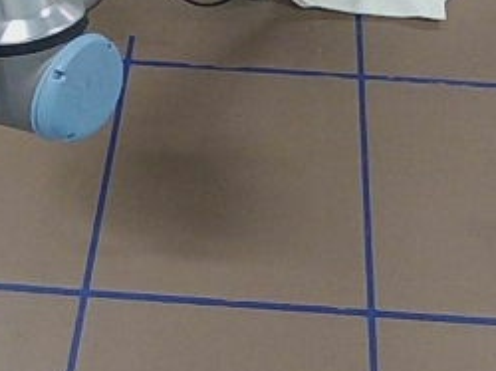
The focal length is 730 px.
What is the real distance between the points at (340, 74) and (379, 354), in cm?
46.4
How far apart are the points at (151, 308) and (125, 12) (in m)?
0.54
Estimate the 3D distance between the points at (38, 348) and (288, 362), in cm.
33.5
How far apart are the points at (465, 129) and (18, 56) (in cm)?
75.5
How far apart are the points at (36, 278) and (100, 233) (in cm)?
10.9
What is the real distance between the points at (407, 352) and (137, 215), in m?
0.42
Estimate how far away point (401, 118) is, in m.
1.20
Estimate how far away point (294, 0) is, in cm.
131.5
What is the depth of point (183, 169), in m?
1.14
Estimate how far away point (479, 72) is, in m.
1.25
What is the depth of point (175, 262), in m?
1.05
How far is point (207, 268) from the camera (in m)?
1.05
